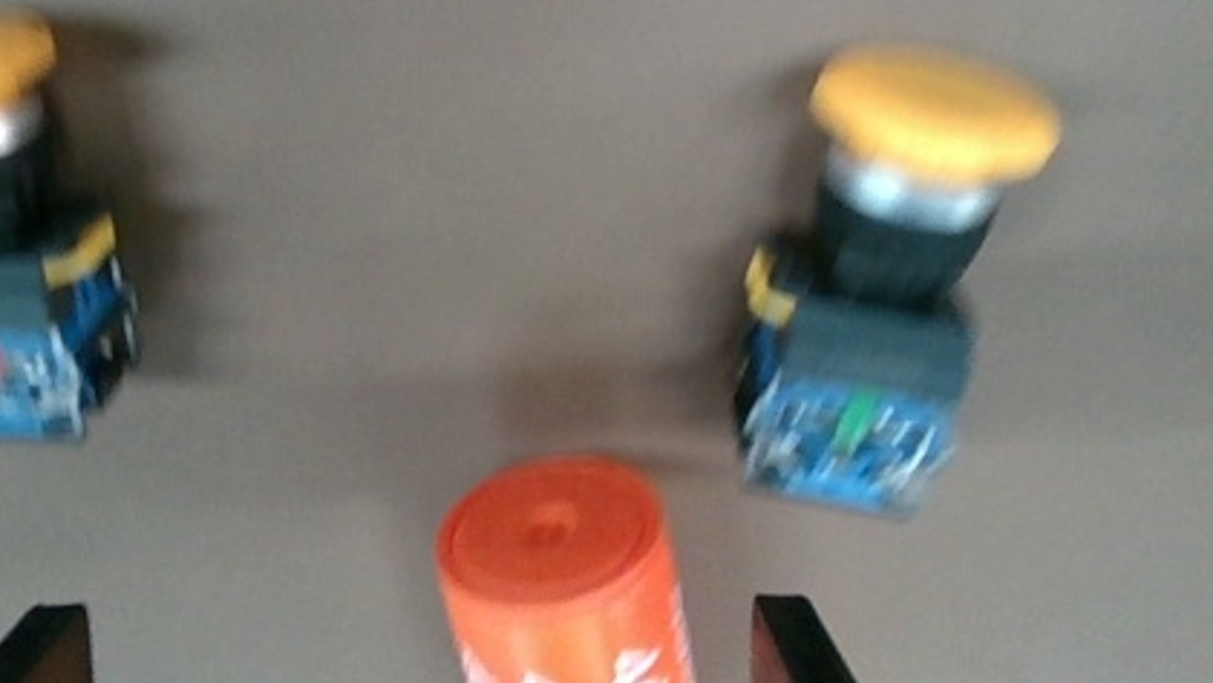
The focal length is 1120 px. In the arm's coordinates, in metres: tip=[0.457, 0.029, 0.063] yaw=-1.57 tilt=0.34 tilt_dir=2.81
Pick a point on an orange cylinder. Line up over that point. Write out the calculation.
Orange cylinder: pixel (557, 563)
Going straight down, the gripper lands at: (488, 362)
Offset right in the image ≈ 0.017 m
Offset up in the image ≈ -0.024 m
Image right, in the arm's axes = (cos(yaw), sin(yaw)) = (cos(-1.57), sin(-1.57)) = (0.001, -1.000)
Image up, in the arm's axes = (-sin(yaw), cos(yaw)) = (1.000, 0.001)
Move = offset right × image right + offset up × image up = 0.017 × (0.001, -1.000) + (-0.024) × (1.000, 0.001) = (-0.024, -0.017) m
Goal = tip + move = (0.457, 0.029) + (-0.024, -0.017) = (0.433, 0.012) m
Distance to move = √((-0.024)² + (-0.017)²) = 0.029 m
Already lined up (within 0.02 m)? 0.029 ≥ 0.02, so no
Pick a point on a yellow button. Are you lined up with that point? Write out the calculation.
Yellow button: pixel (955, 119)
Going straight down, the gripper lands at: (488, 362)
Offset right in the image ≈ 0.078 m
Offset up in the image ≈ 0.064 m
Image right, in the arm's axes = (cos(yaw), sin(yaw)) = (cos(-1.57), sin(-1.57)) = (0.001, -1.000)
Image up, in the arm's axes = (-sin(yaw), cos(yaw)) = (1.000, 0.001)
Move = offset right × image right + offset up × image up = 0.078 × (0.001, -1.000) + 0.064 × (1.000, 0.001) = (0.064, -0.078) m
Goal = tip + move = (0.457, 0.029) + (0.064, -0.078) = (0.521, -0.049) m
Distance to move = √(0.064² + (-0.078)²) = 0.101 m
Lined up (within 0.02 m)? 0.101 ≥ 0.02, so no
